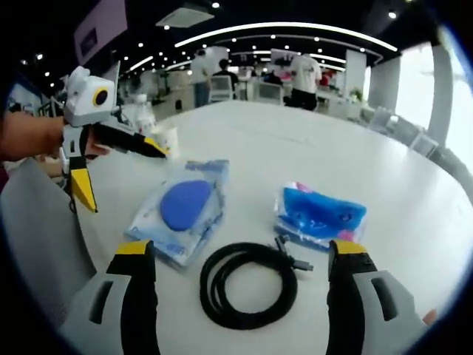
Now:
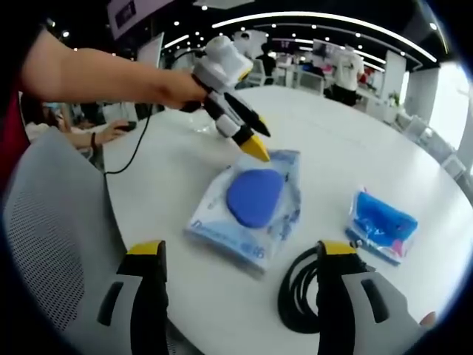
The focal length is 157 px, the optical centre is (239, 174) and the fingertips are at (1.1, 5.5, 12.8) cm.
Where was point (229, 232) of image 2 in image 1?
[159, 235]
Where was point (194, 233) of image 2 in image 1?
[132, 237]
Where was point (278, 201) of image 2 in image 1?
[204, 207]
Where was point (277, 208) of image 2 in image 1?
[202, 213]
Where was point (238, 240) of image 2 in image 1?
[165, 241]
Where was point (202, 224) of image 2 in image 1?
[138, 229]
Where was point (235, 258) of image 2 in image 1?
[164, 257]
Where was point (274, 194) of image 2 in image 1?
[201, 200]
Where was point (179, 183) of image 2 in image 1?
[126, 200]
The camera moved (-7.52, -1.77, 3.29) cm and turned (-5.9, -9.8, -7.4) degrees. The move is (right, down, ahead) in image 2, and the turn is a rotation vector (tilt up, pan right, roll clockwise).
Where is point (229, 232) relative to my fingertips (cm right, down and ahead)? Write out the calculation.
Match in image 1: (159, 235)
Lens distortion: too large to triangulate
Depth by eye ≈ 17.7 cm
Right of the camera ≈ -1.2 cm
Down from the camera ≈ 6.9 cm
Offset = (right, down, depth) - fingertips = (-1.2, 6.9, 17.7) - (1.1, 5.5, 12.8) = (-2.3, 1.4, 4.9) cm
Would closing now pinch that exact spot? no
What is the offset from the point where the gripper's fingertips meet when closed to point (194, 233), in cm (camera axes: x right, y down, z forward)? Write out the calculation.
Match in image 1: (132, 237)
Lens distortion: too large to triangulate
Depth by eye ≈ 16.5 cm
Right of the camera ≈ -5.1 cm
Down from the camera ≈ 6.7 cm
Offset = (right, down, depth) - fingertips = (-5.1, 6.7, 16.5) - (1.1, 5.5, 12.8) = (-6.2, 1.2, 3.7) cm
Would closing now pinch that exact spot? no
